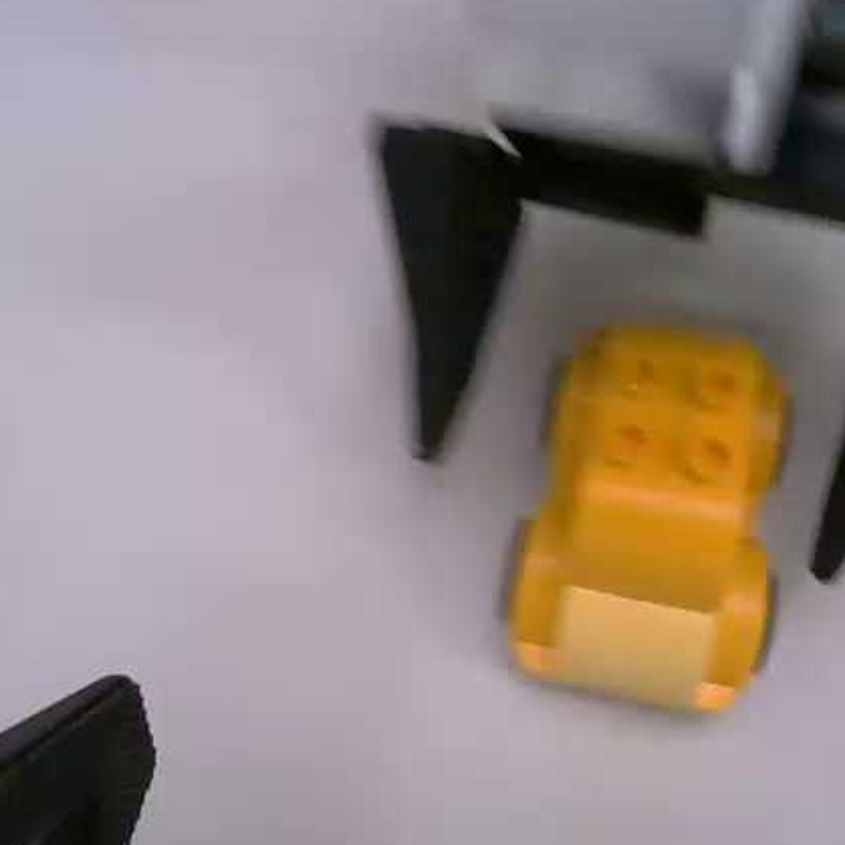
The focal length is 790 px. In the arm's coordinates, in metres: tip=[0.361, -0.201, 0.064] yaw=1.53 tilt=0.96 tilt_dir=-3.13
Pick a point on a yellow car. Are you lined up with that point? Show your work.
Yellow car: at (650, 525)
Where the gripper would land if lowered vertically: (561, 788)
Offset right in the picture ≈ 0.020 m
Offset up in the picture ≈ 0.044 m
Picture right, in the arm's axes = (cos(yaw), sin(yaw)) = (cos(1.53), sin(1.53)) = (0.041, 0.999)
Picture up, in the arm's axes = (-sin(yaw), cos(yaw)) = (-0.999, 0.041)
Move = offset right × picture right + offset up × picture up = 0.020 × (0.041, 0.999) + 0.044 × (-0.999, 0.041) = (-0.043, 0.022) m
New position = tip + move = (0.361, -0.201) + (-0.043, 0.022) = (0.318, -0.179) m
Distance to move = √((-0.043)² + 0.022²) = 0.048 m
Lined up (within 0.02 m)? 0.048 ≥ 0.02, so no
